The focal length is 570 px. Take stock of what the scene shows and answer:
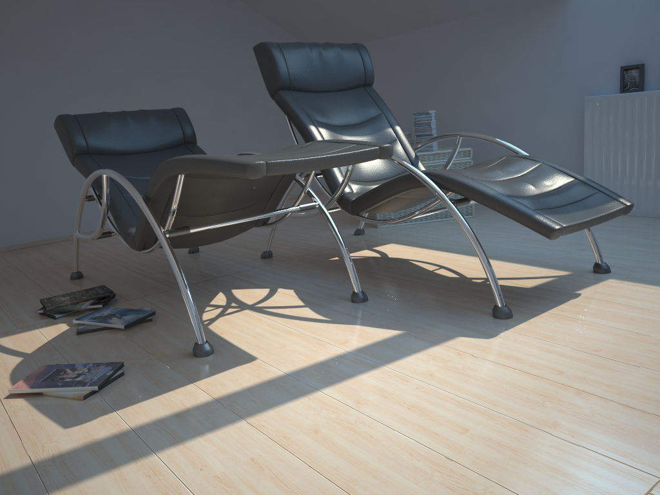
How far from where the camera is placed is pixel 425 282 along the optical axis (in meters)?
2.73

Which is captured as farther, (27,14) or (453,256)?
(27,14)

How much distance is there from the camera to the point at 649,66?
3.65 meters

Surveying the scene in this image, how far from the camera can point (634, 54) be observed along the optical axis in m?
3.70

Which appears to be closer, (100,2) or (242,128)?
(100,2)

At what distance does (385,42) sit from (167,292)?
354cm

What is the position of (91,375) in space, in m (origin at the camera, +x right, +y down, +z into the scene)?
(-0.80, 0.43, 1.92)

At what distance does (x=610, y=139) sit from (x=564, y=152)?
425mm

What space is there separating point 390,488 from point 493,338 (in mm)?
897

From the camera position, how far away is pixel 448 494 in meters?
1.21

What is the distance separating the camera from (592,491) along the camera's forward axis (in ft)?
3.88

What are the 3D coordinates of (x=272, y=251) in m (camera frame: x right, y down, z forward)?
(-0.37, 0.02, 3.71)

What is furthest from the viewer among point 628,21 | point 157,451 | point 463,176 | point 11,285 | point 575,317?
point 628,21

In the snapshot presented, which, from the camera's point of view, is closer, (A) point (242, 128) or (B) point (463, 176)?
(B) point (463, 176)

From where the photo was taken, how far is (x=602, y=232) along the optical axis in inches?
135

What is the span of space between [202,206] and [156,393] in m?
0.91

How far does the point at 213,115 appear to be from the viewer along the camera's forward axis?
18.1 feet

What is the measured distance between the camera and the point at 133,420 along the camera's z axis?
1.65 m

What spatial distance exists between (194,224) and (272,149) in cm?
351

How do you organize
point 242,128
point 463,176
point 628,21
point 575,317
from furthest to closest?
1. point 242,128
2. point 628,21
3. point 463,176
4. point 575,317

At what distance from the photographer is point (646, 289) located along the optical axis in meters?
2.36

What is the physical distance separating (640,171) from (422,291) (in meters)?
2.05

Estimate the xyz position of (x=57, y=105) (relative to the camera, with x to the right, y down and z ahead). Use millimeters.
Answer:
(-2221, -1159, 4662)
